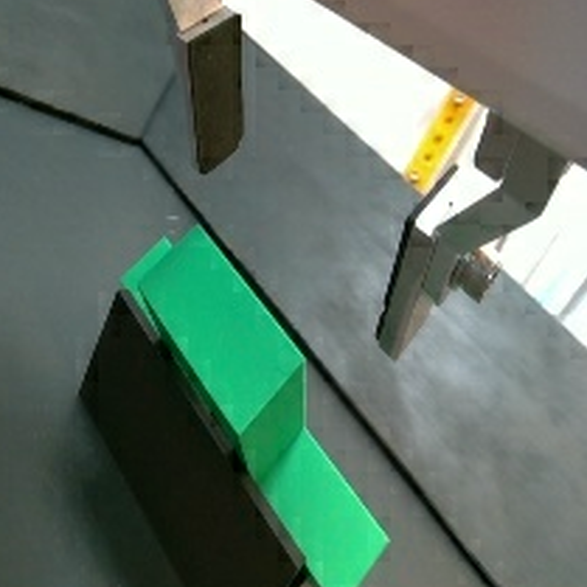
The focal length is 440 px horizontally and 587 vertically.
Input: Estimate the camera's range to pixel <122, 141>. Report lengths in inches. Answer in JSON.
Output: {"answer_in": 19.6}
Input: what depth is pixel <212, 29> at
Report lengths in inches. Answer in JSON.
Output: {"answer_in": 5.5}
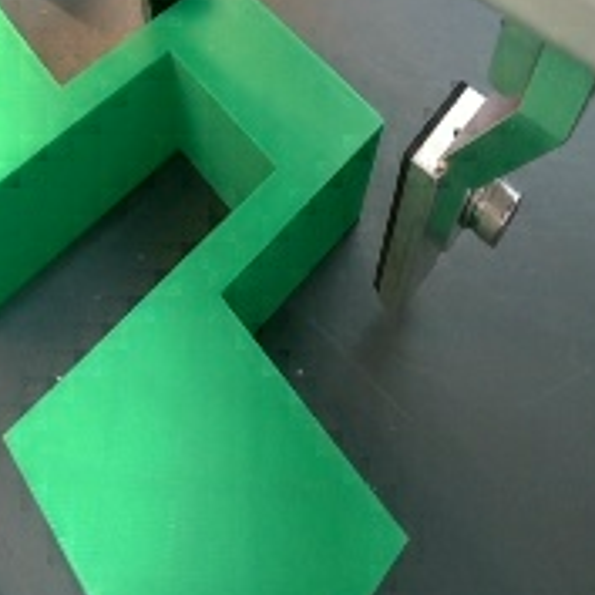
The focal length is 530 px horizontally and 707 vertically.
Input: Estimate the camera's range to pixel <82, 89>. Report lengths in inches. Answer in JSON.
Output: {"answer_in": 5.5}
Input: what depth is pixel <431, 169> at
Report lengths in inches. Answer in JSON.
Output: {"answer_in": 4.4}
